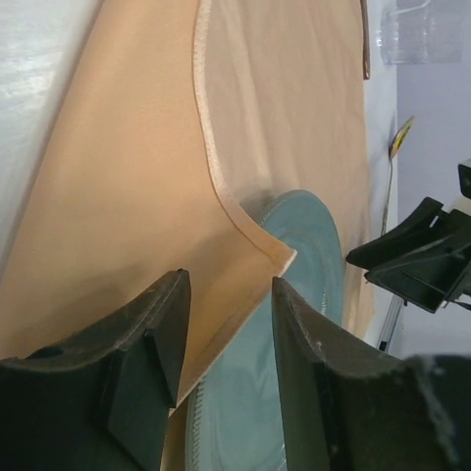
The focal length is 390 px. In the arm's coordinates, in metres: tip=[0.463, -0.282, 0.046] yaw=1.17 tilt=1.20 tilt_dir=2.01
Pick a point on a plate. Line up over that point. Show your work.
Plate: at (234, 432)
Where the gripper would land: (171, 272)
Gap right in the image ≈ 0.045 m
Gap up in the image ≈ -0.099 m
Image right, in the arm's axes = (cos(yaw), sin(yaw)) = (cos(1.17), sin(1.17)) = (0.390, 0.921)
Image up, in the arm's axes = (-sin(yaw), cos(yaw)) = (-0.921, 0.390)
Move = gap right × image right + gap up × image up = 0.045 × (0.390, 0.921) + (-0.099) × (-0.921, 0.390) = (0.109, 0.003) m
Target = tip + move = (0.463, -0.282) + (0.109, 0.003) = (0.572, -0.279) m
Distance to move = √(0.109² + 0.003²) = 0.109 m
Lined up to begin with (within 0.02 m)? 0.109 ≥ 0.02, so no
